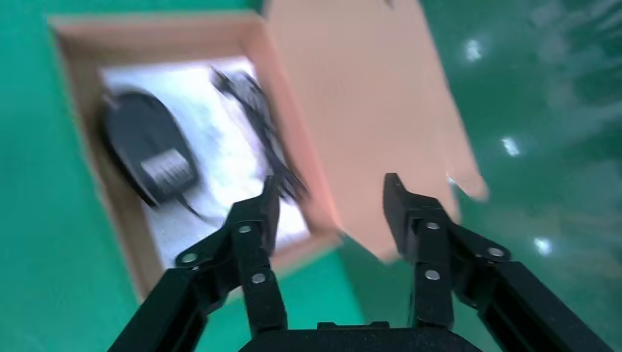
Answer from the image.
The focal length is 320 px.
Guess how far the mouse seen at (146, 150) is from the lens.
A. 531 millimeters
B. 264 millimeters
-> B.
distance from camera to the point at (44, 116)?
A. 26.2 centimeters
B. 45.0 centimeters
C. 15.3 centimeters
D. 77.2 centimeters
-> A.
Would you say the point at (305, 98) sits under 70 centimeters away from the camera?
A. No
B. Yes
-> B.
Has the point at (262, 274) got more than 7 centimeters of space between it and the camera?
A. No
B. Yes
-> B.
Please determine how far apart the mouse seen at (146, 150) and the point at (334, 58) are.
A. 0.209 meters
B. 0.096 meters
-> A.
